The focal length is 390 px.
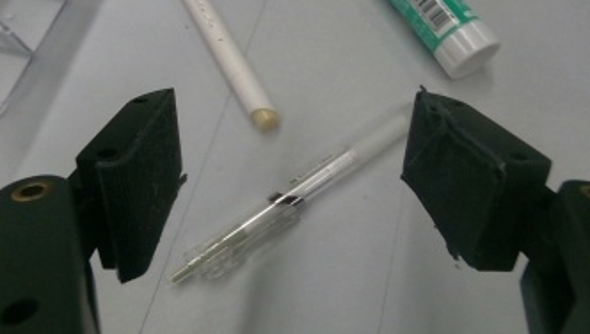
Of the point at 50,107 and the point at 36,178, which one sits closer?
the point at 36,178

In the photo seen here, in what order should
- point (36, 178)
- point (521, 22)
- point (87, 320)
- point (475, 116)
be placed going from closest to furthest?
1. point (87, 320)
2. point (36, 178)
3. point (475, 116)
4. point (521, 22)

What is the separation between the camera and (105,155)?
0.254 feet

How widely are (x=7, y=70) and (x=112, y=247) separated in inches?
6.87

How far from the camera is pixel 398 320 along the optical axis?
0.513 ft

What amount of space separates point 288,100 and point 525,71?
0.118 meters

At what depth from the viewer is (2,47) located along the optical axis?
0.637 ft

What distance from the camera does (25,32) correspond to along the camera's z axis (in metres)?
0.200

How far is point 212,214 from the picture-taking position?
0.559 feet

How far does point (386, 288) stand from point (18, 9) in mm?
244

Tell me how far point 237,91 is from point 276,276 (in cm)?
8.9

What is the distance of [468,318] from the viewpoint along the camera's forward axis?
15.7 centimetres

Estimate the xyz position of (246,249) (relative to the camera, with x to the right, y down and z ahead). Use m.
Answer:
(-0.021, 0.035, 0.165)

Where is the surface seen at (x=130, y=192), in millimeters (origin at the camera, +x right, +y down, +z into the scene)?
(-34, 5, 76)

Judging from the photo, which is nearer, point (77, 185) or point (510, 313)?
point (77, 185)

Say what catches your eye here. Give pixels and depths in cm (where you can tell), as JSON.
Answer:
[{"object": "clear pen", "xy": [283, 203]}, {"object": "green-and-white glue stick", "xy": [425, 2], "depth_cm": 18.4}]

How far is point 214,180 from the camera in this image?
0.577 ft

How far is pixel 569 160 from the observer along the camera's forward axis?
181mm
